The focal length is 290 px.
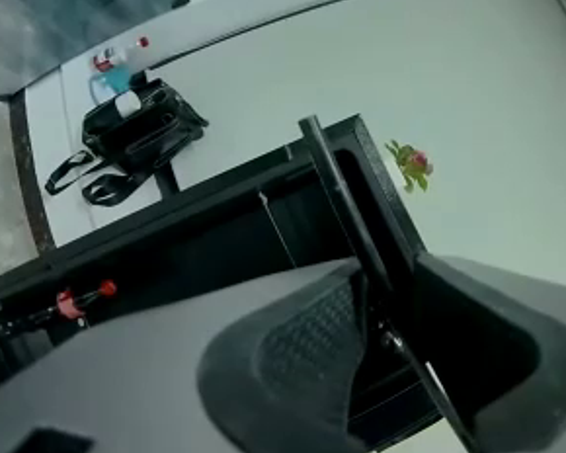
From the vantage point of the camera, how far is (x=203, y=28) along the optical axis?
93.6cm

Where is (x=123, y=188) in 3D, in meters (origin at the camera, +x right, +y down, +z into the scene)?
(-0.502, -0.092, 0.949)

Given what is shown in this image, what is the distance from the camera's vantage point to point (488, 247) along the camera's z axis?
1005 millimetres

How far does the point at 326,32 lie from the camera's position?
3.163 ft

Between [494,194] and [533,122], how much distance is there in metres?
0.397

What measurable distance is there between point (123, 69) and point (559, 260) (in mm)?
1906

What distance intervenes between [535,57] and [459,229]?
0.916 meters

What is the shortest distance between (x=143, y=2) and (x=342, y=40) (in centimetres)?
71.3

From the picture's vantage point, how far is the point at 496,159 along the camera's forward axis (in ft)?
3.112

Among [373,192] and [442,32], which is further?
[442,32]

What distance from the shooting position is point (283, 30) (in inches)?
38.68

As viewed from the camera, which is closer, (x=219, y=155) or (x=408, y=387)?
(x=408, y=387)

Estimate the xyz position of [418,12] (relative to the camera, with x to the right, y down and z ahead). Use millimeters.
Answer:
(526, -869, 901)

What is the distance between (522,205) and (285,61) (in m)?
1.132

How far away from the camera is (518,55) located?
2.838 feet

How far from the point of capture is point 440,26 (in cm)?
89.7

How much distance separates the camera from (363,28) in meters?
0.943

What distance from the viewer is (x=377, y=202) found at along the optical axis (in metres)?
0.382

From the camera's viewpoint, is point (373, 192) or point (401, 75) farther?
point (401, 75)

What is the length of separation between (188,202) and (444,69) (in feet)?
3.524

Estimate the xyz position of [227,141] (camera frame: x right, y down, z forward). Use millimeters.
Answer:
(-206, -289, 1057)
